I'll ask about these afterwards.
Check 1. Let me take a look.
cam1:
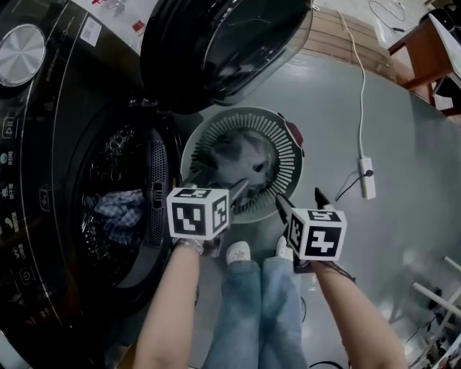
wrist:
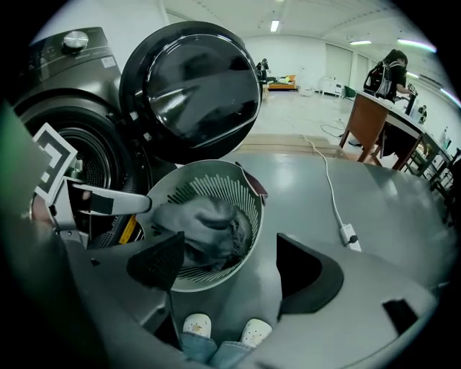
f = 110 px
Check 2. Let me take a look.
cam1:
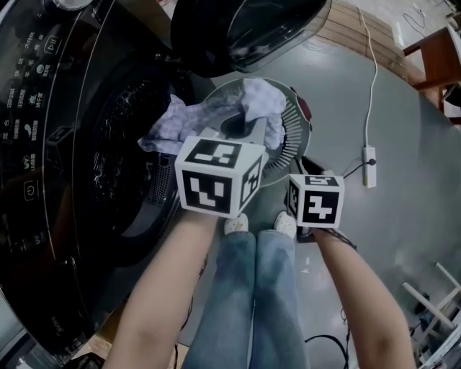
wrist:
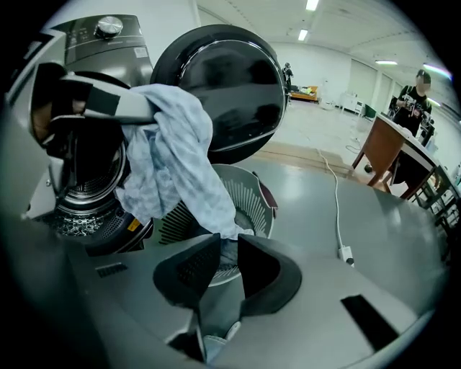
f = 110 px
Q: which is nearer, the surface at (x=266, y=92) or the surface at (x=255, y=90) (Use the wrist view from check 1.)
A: The surface at (x=255, y=90).
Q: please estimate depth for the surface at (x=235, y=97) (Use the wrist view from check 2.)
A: Around 25.2 cm.
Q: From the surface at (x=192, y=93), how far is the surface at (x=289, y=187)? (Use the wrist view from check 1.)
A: Around 56.6 cm.
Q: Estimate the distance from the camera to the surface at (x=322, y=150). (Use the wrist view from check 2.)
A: Around 104.8 cm.
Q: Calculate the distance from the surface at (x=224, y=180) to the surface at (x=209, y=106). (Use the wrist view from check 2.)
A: Around 24.5 cm.
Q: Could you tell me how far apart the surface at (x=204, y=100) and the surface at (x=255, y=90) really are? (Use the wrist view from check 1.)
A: Around 18.3 cm.
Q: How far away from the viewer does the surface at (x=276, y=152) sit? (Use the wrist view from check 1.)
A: Around 86.4 cm.
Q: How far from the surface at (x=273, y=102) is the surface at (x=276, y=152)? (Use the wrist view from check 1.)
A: Around 279.3 cm.
